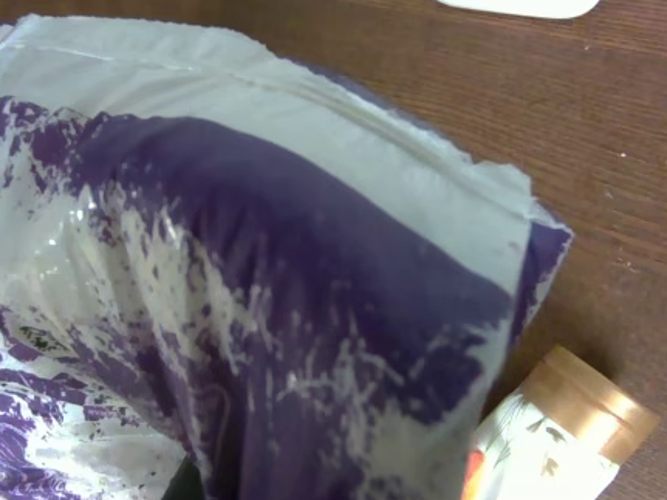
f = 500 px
The distance from the camera to point 666,499 is 24.3 centimetres.
Going straight from point 658,287 to point 604,68 covers 11.5 centimetres.
From the lens, point 509,123 is about 28.6 centimetres away.
In this photo, of point 604,68 and point 636,445, the one closer to the camera is point 636,445.
The range from the camera to point 658,287 is 25.8 centimetres.
Point 468,19 appears at a camera distance of 30.1 centimetres.
A straight line from point 468,19 to point 236,19 would be 15.1 centimetres long.
